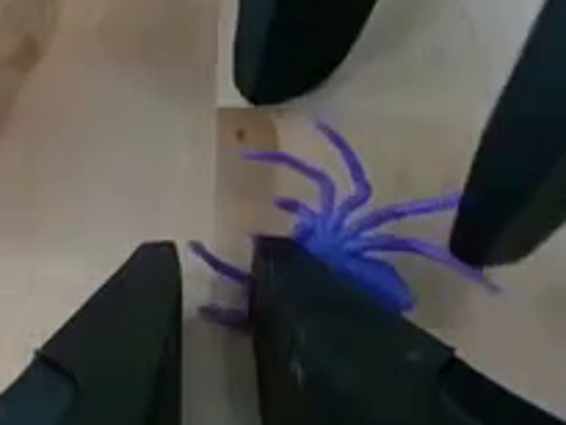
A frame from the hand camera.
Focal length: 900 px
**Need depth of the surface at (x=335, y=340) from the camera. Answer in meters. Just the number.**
0.082

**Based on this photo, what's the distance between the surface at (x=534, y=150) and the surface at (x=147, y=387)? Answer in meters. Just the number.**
0.047

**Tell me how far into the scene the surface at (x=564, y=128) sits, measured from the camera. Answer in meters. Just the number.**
0.091

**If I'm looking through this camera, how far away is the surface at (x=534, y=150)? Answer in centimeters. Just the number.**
9.4

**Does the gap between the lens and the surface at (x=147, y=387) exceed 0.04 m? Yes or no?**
yes

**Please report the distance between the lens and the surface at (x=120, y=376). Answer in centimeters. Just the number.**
7.1

